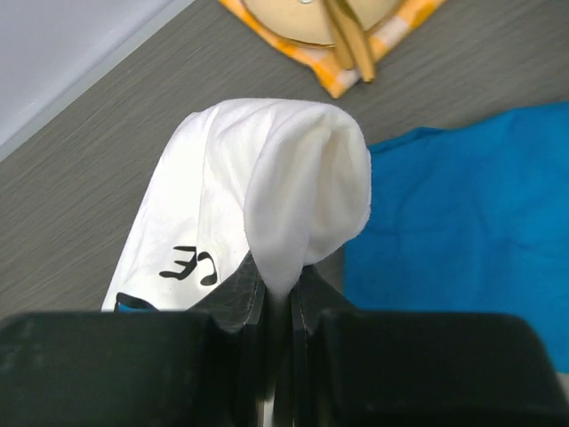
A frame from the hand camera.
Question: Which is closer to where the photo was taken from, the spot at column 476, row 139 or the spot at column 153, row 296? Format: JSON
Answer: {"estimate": "spot at column 153, row 296"}

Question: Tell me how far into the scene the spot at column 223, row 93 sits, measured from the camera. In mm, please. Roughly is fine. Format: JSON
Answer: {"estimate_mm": 402}

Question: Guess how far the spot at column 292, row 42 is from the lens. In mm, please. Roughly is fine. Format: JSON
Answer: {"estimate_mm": 338}

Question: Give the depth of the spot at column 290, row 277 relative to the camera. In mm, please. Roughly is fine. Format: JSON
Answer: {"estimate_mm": 105}

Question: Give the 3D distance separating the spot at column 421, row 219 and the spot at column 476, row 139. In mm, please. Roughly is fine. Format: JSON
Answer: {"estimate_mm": 79}

